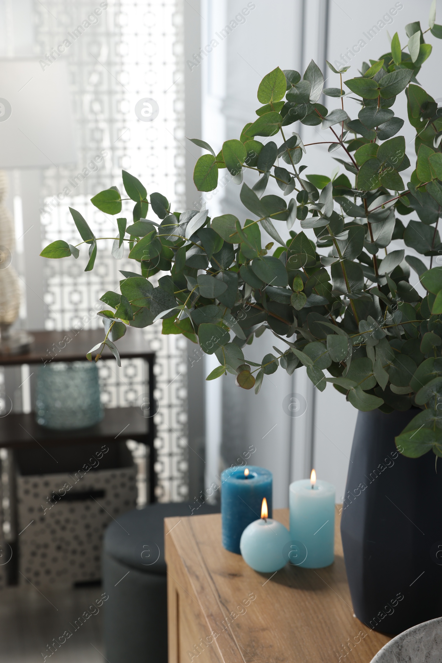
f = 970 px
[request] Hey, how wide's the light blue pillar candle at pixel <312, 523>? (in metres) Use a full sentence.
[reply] In reality, the light blue pillar candle at pixel <312, 523> is 0.050m wide.
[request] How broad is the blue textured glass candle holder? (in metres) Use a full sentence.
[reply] To fit around the blue textured glass candle holder, the fingers should spread 0.169m.
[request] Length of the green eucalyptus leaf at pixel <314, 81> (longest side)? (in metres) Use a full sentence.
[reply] At full length, the green eucalyptus leaf at pixel <314, 81> measures close to 0.038m.
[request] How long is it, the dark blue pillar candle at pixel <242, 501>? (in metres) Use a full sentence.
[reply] At its longest, the dark blue pillar candle at pixel <242, 501> measures roughly 0.108m.
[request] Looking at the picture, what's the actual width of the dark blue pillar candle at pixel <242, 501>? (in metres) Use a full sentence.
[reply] The span of the dark blue pillar candle at pixel <242, 501> from edge to edge is 0.064m.
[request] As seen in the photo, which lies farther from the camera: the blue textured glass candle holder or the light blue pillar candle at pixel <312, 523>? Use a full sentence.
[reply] Looking at the blue textured glass candle holder and the light blue pillar candle at pixel <312, 523>, the one further back is the blue textured glass candle holder.
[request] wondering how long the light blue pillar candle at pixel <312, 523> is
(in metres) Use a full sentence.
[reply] Lengthwise, the light blue pillar candle at pixel <312, 523> comes in at around 0.113m.
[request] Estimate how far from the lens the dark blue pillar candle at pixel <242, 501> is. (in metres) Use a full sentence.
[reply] Looking through the camera, the dark blue pillar candle at pixel <242, 501> is about 1.174m away.
